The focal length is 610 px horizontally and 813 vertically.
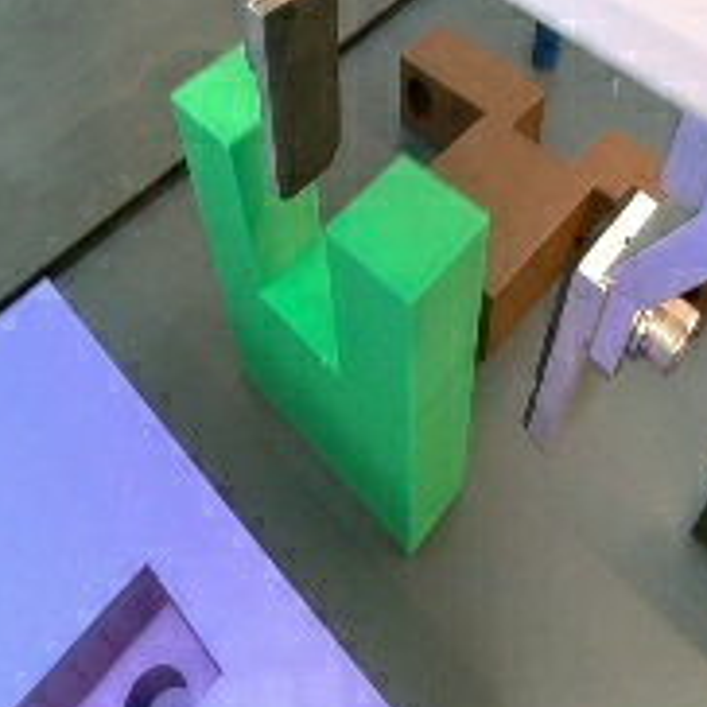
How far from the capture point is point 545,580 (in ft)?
0.684

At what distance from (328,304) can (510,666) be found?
0.356 feet

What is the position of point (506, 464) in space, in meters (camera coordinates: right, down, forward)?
(0.060, 0.032, 0.233)

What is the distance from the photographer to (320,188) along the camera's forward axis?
322 mm

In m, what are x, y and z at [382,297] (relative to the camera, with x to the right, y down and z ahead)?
(0.007, -0.010, 0.149)

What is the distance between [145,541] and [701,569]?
0.605 ft

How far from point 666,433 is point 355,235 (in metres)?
0.153

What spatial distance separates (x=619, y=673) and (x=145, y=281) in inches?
9.40

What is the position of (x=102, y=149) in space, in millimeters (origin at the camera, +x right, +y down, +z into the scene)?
(-124, -76, 311)

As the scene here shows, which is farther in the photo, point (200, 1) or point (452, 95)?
point (200, 1)

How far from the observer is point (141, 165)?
0.320m

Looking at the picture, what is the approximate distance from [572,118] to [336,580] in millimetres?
237

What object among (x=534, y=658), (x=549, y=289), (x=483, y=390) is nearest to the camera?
(x=534, y=658)

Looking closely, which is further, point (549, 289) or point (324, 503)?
point (549, 289)

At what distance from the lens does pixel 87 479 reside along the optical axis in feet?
0.588

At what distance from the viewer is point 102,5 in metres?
0.311

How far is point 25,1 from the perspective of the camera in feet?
0.965

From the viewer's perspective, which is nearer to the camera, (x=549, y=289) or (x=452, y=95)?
(x=549, y=289)

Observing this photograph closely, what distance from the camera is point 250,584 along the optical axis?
0.159m

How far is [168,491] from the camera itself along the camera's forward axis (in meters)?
0.175

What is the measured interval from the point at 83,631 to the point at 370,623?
9.2cm

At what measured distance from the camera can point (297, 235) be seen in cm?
21.3

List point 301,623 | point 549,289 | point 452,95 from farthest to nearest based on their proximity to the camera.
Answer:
point 452,95, point 549,289, point 301,623
